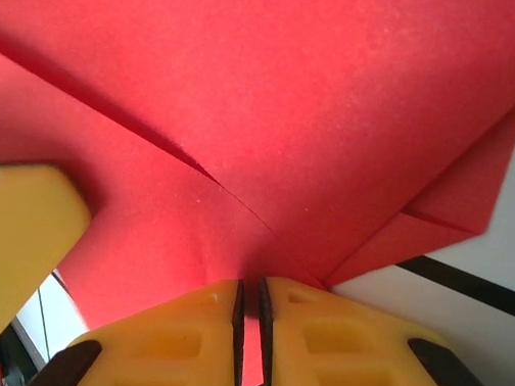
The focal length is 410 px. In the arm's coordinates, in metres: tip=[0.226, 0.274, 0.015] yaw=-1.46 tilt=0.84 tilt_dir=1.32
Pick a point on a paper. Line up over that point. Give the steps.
Paper: pixel (307, 44)
Where the gripper would land: (253, 299)
Offset right in the picture ≈ 0.017 m
Offset up in the picture ≈ 0.056 m
Picture right, in the arm's axes = (cos(yaw), sin(yaw)) = (cos(-1.46), sin(-1.46)) = (0.111, -0.994)
Picture up, in the arm's axes = (-sin(yaw), cos(yaw)) = (0.994, 0.111)
Move = offset right × picture right + offset up × picture up = 0.017 × (0.111, -0.994) + 0.056 × (0.994, 0.111) = (0.058, -0.011) m
Target = tip + move = (0.226, 0.274) + (0.058, -0.011) = (0.284, 0.263) m
Distance to move = √(0.058² + (-0.011)²) = 0.059 m
Lined up before the move (within 0.02 m)? 0.059 ≥ 0.02, so no
